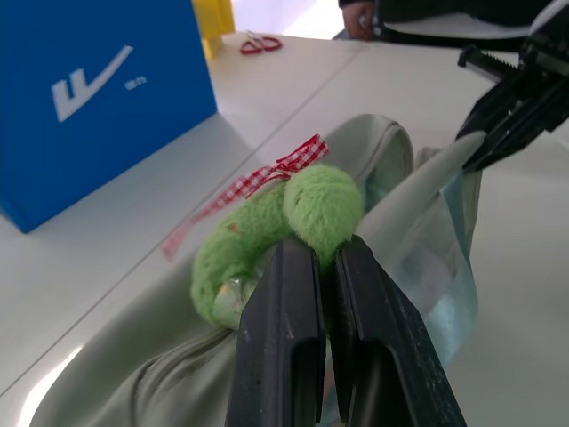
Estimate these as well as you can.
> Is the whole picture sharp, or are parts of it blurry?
The picture is somewhat soft overall, and the background is blurry.
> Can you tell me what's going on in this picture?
Dark gripper jaws are at a fuzzy green object with a red and white checkered ribbon, above a grayish-green fabric bag that another black gripper is holding on a white table, with a blue box nearby.
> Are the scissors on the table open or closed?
They look closed
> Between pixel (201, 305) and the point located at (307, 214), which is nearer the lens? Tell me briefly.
The point located at (307, 214) is in front.
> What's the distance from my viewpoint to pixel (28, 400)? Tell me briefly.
I'd say 260 mm.
